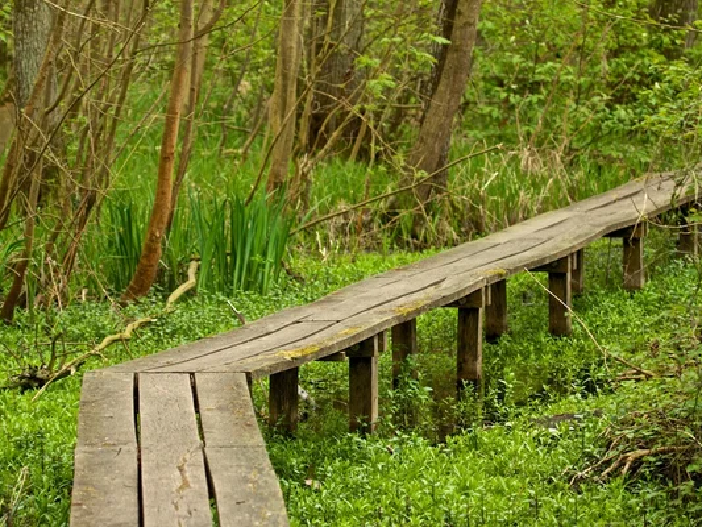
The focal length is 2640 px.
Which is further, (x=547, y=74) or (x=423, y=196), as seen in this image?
(x=547, y=74)

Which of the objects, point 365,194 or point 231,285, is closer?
point 231,285

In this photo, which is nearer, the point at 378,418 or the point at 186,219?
the point at 378,418

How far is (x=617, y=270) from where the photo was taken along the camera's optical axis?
19170 millimetres

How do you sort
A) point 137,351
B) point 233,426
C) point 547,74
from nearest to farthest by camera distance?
point 233,426
point 137,351
point 547,74

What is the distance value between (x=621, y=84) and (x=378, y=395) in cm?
1250

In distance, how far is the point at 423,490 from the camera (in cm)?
987

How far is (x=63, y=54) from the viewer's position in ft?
54.5

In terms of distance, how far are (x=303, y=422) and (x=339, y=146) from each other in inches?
540

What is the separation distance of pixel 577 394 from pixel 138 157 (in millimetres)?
11023

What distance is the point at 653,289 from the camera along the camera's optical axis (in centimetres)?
1748

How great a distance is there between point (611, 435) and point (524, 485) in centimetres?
68

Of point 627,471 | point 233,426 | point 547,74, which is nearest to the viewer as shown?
point 233,426

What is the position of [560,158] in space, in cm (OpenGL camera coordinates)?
(189, 94, -2375)

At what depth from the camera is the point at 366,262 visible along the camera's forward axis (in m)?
19.3

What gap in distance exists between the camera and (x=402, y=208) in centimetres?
2169

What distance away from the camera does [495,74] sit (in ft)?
90.8

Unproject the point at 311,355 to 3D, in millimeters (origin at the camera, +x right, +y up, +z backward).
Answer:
(-158, -367, -10578)

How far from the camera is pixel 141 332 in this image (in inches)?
582

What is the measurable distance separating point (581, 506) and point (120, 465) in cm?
235

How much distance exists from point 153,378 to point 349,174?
12865 mm

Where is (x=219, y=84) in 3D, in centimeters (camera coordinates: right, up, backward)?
(-161, 218, -3228)

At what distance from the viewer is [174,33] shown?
87.9 ft
